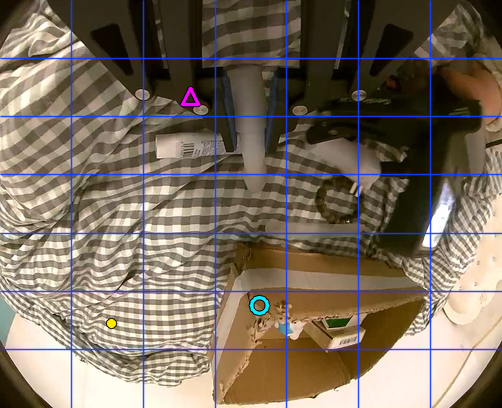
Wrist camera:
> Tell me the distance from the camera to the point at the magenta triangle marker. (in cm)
About 6.6 cm from the camera.
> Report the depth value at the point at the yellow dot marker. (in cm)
It's about 20.7 cm away.
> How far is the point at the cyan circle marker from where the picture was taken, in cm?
Around 13.1 cm.
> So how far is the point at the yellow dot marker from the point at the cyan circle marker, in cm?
Looks like 29.0 cm.
